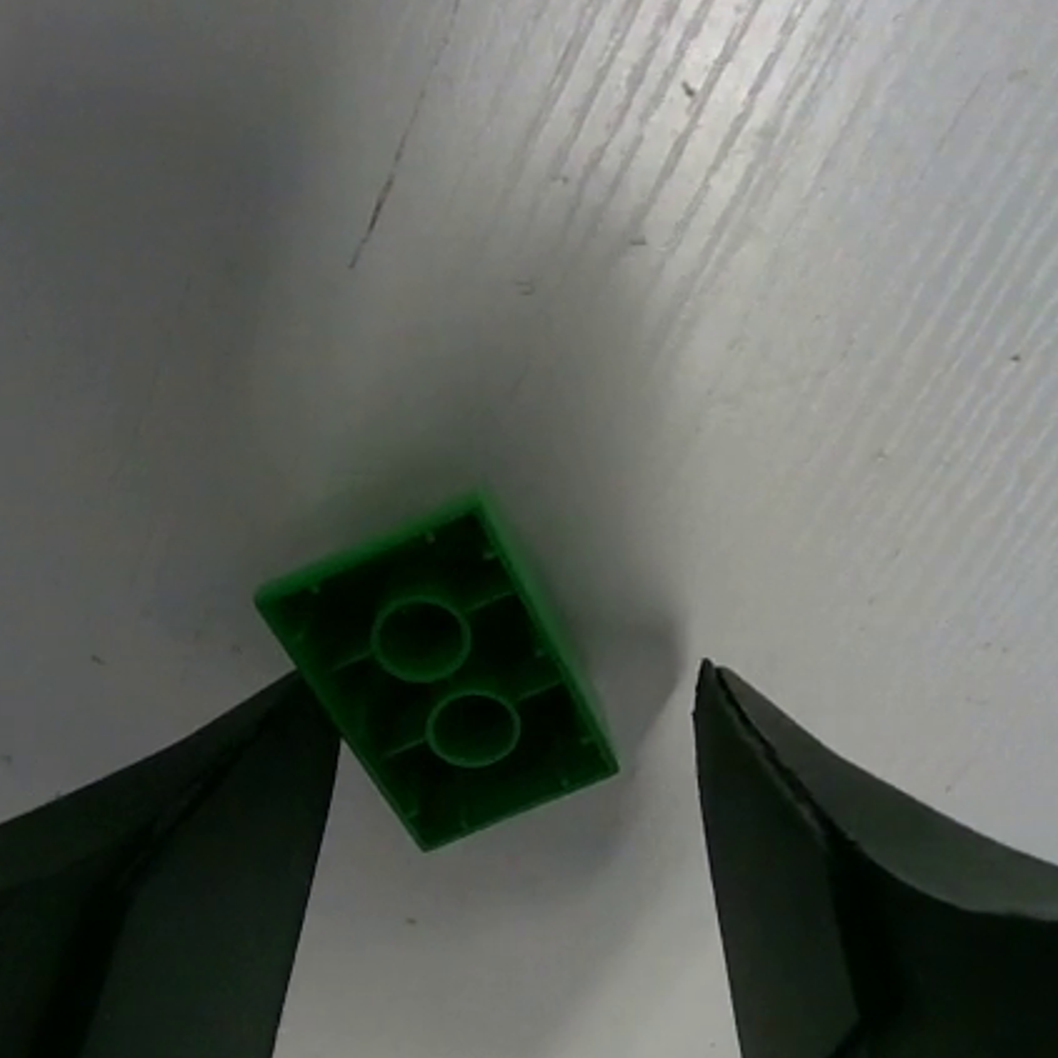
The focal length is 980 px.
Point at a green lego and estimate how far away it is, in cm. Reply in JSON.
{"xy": [423, 636], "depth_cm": 13.2}
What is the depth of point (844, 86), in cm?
12.3
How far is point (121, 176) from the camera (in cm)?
11.9
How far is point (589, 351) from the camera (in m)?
0.14
